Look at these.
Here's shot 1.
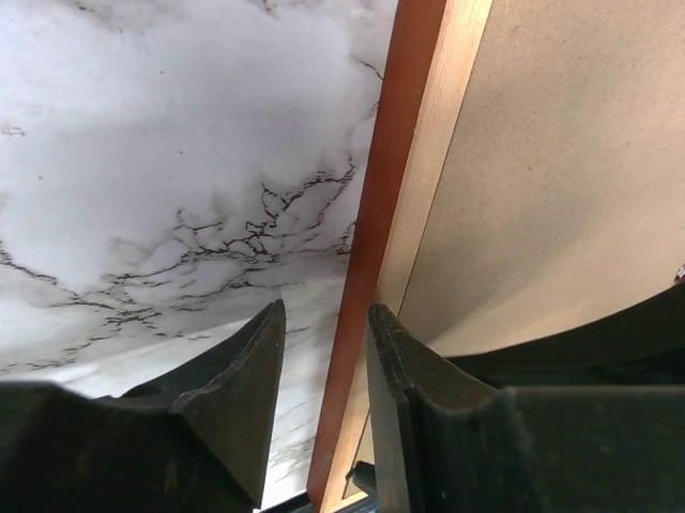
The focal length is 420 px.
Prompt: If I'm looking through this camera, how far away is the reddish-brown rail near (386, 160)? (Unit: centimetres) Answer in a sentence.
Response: The camera is 12.7 centimeters from the reddish-brown rail near (386, 160).

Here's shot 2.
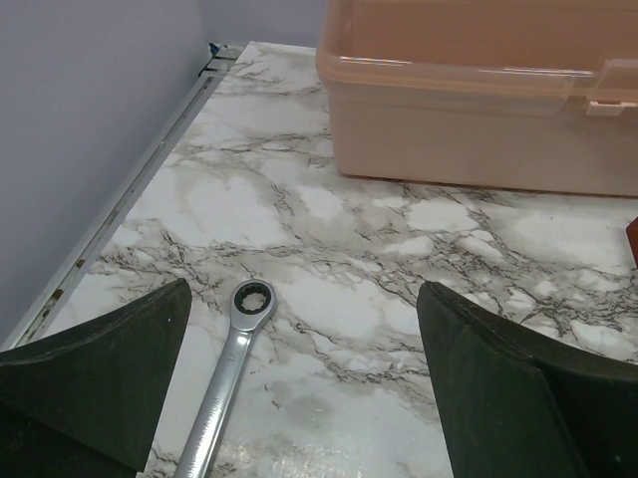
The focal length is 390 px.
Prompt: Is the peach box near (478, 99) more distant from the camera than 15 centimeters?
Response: Yes.

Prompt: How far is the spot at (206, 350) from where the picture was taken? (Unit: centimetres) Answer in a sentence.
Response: It's 26.6 centimeters away.

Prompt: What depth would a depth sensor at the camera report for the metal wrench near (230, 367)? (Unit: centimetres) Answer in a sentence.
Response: The depth is 25.7 centimeters.

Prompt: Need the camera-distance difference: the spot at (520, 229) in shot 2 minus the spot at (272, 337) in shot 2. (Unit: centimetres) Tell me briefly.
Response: 5.3 centimeters farther.

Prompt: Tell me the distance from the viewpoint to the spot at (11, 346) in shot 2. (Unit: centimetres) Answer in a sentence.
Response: The camera is 29.0 centimeters from the spot at (11, 346) in shot 2.

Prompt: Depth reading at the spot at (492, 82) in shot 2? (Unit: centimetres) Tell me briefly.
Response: Estimated at 25.2 centimeters.

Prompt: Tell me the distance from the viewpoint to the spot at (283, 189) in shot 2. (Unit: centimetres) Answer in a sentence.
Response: That's 35.5 centimeters.

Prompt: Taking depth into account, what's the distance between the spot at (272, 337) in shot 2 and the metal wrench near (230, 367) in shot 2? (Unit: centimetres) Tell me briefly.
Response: 3.4 centimeters or so.

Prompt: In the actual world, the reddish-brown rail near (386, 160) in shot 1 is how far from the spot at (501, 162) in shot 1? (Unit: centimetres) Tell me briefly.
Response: 4.6 centimeters

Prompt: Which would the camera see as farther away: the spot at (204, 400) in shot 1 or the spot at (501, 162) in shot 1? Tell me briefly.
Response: Looks like the spot at (501, 162) in shot 1.

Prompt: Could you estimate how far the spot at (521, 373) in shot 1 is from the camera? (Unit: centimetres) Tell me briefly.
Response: About 13.3 centimeters.

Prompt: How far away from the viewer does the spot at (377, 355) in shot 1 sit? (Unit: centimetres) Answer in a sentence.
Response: Its depth is about 10.6 centimeters.

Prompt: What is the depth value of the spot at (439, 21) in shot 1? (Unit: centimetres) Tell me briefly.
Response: Around 10.1 centimeters.

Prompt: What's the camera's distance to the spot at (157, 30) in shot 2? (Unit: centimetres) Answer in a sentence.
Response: It's 43.1 centimeters away.

